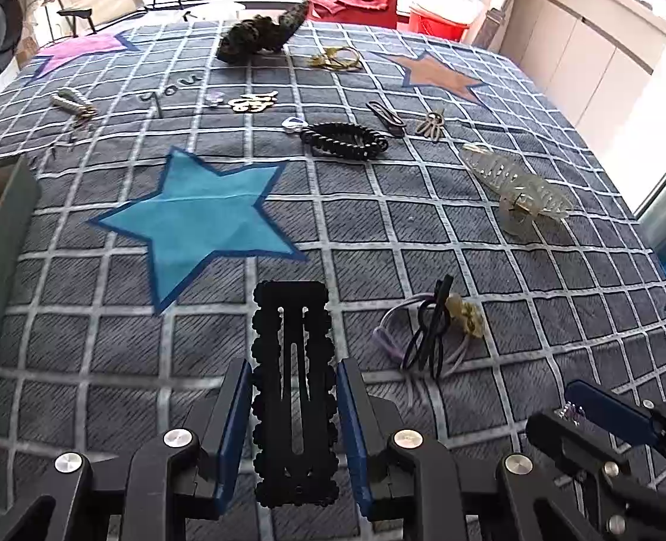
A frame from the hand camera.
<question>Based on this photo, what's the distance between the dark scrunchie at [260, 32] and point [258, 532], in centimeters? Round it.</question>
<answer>approx. 41 centimeters</answer>
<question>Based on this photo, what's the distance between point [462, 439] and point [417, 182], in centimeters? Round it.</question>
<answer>approx. 18 centimeters</answer>
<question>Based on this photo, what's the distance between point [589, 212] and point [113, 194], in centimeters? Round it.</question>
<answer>approx. 40 centimeters</answer>
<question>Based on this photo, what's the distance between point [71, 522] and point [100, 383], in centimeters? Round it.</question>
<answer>approx. 12 centimeters</answer>
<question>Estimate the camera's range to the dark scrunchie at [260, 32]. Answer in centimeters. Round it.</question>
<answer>approx. 32 centimeters</answer>
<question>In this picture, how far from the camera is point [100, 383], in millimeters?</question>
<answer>approx. 144 millimeters</answer>
